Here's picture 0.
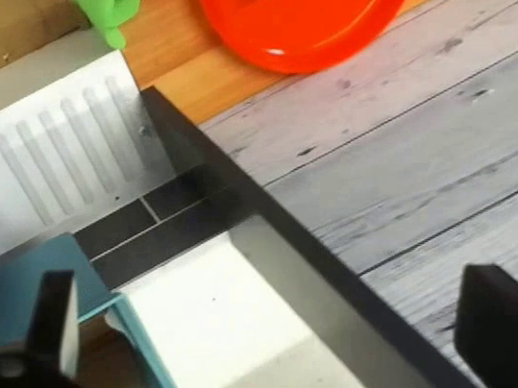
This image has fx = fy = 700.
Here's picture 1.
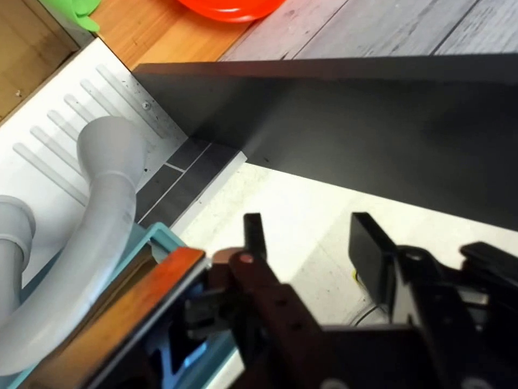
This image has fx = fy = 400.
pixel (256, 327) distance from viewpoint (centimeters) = 10
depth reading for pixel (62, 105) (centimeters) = 31
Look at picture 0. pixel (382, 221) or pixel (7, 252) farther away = pixel (7, 252)
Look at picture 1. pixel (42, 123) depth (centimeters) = 31
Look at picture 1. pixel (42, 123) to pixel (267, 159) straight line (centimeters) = 19
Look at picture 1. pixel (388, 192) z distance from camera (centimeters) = 19
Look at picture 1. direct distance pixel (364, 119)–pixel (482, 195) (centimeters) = 5
